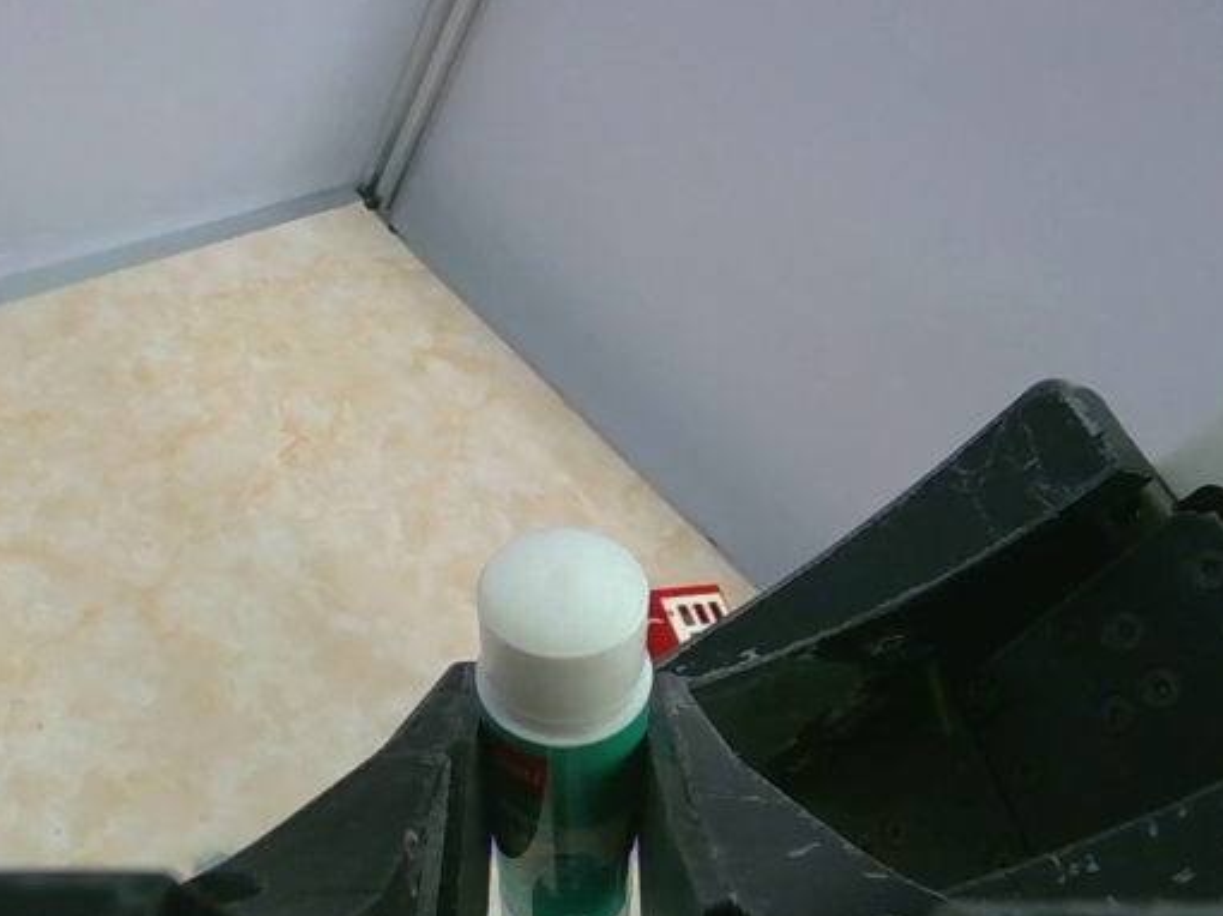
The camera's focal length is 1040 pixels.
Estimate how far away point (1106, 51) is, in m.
0.59
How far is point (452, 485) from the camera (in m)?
0.72
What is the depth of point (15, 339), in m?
0.62
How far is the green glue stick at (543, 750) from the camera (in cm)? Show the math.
Actual size ≈ 1.7 cm
Opposite edges: (485, 750), (639, 750)
Apparent size = 639 - 485 = 154 px
Distance from the camera = focal length * actual size / apparent size = 1040 * 1.7 / 154 = 11.5 cm
